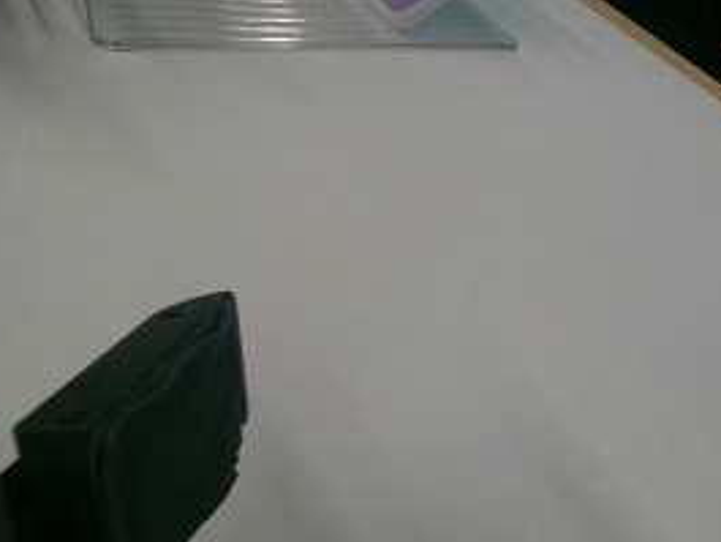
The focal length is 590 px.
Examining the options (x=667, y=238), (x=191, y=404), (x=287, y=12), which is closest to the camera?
(x=191, y=404)

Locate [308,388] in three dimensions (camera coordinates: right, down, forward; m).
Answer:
(-0.014, 0.034, 0.175)

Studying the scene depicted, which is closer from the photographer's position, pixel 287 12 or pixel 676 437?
pixel 676 437

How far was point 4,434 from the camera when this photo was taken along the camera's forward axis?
15.2cm

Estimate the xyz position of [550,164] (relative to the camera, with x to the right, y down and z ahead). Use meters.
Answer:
(0.096, -0.054, 0.289)

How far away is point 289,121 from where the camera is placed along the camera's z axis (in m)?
0.265

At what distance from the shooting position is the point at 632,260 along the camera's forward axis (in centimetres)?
24.9

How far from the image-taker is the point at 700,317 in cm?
23.2

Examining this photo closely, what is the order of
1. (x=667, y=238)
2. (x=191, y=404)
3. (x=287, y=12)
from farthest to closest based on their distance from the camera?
(x=287, y=12), (x=667, y=238), (x=191, y=404)

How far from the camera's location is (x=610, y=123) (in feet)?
1.106

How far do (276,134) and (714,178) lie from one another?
0.813 ft

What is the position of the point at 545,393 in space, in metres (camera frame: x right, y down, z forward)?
(0.061, 0.041, 0.189)

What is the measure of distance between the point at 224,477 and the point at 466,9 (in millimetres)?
389

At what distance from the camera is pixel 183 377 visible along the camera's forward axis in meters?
0.076

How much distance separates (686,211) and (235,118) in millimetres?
225

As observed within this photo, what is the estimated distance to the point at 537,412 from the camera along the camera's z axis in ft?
0.601

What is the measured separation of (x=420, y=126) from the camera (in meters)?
0.287

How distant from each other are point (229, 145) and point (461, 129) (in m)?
0.114

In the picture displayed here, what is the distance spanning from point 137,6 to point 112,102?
0.082 metres

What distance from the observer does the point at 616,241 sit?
25.6 cm

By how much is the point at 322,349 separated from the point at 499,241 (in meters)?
0.094

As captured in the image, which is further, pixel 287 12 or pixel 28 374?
pixel 287 12

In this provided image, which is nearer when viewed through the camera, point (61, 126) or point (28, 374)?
point (28, 374)
